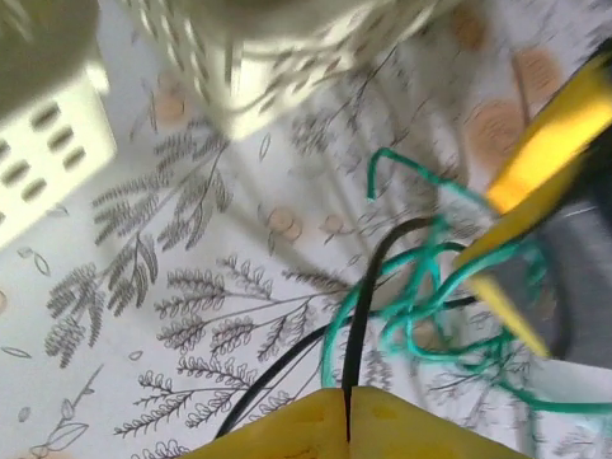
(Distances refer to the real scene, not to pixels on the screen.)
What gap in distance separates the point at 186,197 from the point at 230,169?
0.064ft

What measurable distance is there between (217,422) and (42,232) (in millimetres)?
87

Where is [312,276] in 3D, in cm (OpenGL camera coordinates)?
(0.3, -1.8, -18.5)

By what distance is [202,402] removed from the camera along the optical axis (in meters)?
0.17

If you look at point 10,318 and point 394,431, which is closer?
point 394,431

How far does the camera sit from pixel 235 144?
19.2cm

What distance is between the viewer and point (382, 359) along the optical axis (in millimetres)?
182

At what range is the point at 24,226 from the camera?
166 millimetres

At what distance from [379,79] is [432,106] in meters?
0.03

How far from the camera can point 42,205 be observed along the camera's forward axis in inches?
6.46

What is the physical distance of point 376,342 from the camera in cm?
18.3

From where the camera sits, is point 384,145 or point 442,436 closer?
point 442,436

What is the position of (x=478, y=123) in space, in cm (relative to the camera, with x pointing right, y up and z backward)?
(7.6, 4.7, -21.4)

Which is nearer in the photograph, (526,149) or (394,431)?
(394,431)

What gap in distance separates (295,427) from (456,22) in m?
0.21

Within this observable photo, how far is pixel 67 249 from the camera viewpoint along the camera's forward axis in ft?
0.57

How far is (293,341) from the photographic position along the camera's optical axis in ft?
0.58
